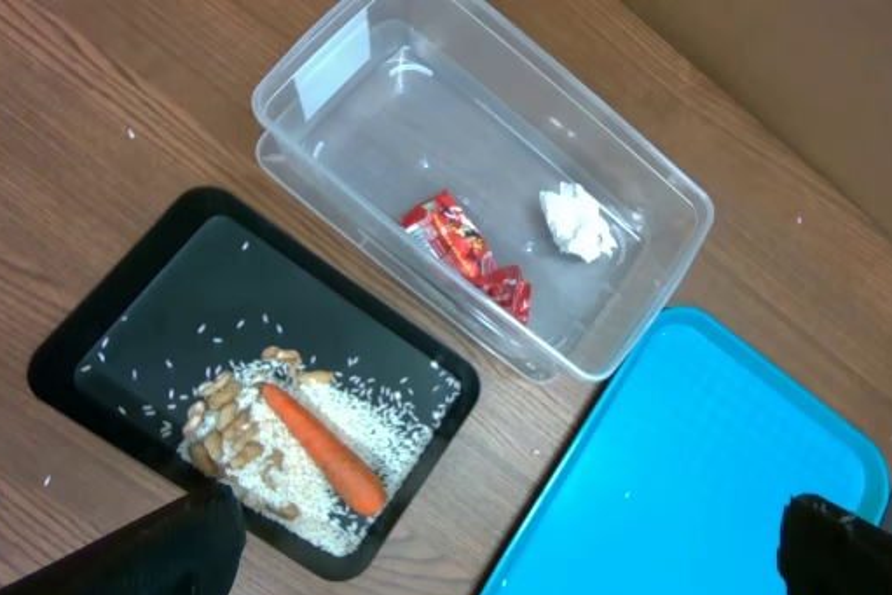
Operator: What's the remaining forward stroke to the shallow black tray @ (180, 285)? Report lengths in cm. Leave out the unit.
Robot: 33.1
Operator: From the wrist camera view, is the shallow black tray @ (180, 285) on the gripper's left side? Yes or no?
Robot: yes
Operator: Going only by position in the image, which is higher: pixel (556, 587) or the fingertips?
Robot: the fingertips
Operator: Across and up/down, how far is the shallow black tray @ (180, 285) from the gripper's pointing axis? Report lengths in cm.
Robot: left by 25.8, down by 9.9
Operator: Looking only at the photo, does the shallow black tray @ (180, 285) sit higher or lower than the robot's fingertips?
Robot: higher
